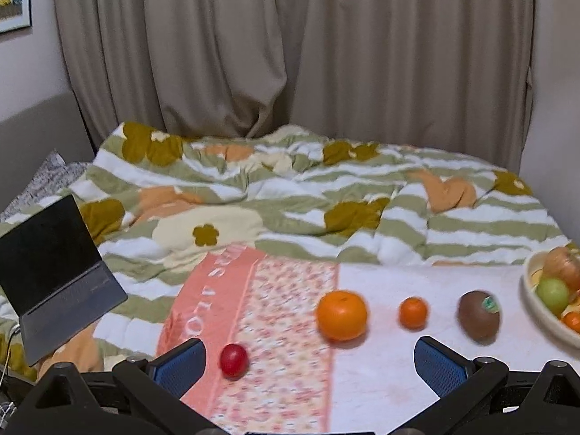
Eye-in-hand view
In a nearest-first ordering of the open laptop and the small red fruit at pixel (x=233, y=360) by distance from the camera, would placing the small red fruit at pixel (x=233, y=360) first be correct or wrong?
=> correct
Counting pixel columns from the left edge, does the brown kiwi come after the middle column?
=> yes
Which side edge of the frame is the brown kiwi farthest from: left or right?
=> left
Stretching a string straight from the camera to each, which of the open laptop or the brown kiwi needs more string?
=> the open laptop
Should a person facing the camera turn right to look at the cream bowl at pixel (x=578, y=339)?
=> no
